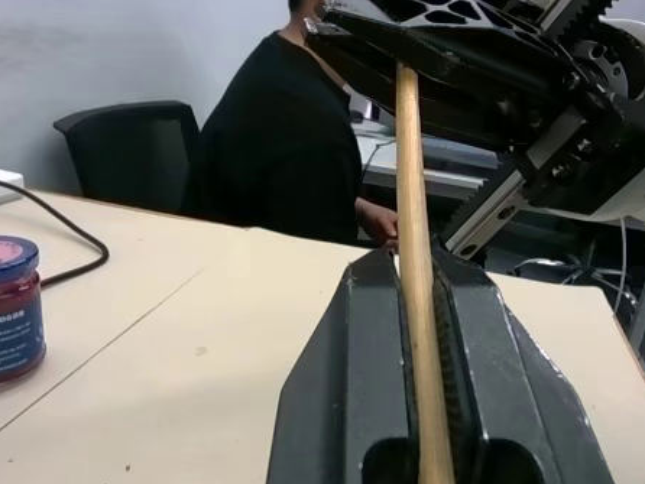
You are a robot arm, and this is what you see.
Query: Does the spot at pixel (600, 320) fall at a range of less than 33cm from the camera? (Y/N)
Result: N.
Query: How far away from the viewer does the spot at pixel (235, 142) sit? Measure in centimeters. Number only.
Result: 90.1
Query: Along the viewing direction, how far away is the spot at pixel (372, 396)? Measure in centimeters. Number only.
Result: 6.1
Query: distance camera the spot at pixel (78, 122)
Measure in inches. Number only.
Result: 32.7
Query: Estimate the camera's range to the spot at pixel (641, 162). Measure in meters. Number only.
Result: 0.169
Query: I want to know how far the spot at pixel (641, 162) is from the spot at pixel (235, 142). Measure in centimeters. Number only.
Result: 78.0
